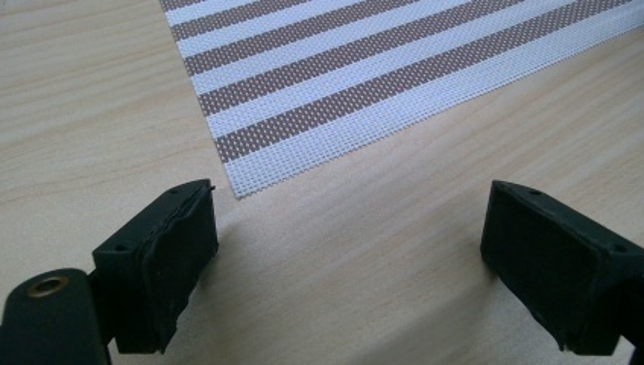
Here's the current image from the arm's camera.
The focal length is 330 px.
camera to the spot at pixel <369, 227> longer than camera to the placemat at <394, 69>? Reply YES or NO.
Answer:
NO
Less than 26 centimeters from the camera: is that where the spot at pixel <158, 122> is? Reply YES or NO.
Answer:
YES
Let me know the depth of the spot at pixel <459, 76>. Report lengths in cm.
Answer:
Depth: 13.7 centimeters.
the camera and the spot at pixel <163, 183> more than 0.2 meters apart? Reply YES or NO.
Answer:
NO
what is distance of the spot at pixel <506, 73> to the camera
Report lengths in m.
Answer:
0.138 meters, roughly.
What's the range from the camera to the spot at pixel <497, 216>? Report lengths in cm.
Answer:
8.4 centimeters.
